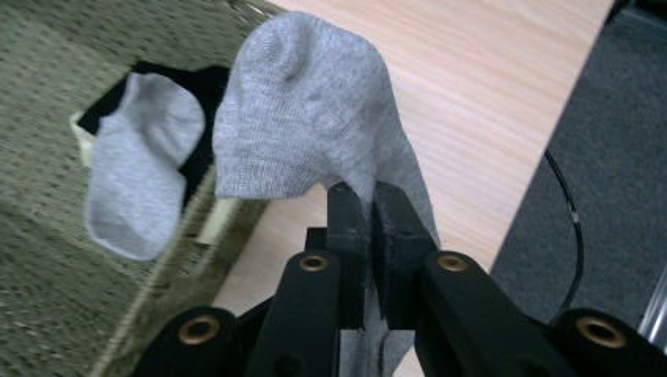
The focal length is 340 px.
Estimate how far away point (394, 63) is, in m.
0.321
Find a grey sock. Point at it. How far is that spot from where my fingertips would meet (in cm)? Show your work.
Where the fingertips would meet: pixel (360, 208), depth ≈ 11.2 cm
Grey sock: pixel (148, 134), depth ≈ 27.1 cm
Ahead = object depth - fingertip depth = 27.1 - 11.2 = 15.9 cm
Right of the fingertips ≈ -15.5 cm
Down from the fingertips ≈ -5.0 cm
Total distance = √(ahead² + right² + down²) = √(15.9² + (-15.5)² + (-5.0)²) = 22.8 cm
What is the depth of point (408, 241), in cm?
7.8
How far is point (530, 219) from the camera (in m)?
0.909
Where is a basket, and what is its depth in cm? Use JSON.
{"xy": [88, 302], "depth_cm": 29.3}
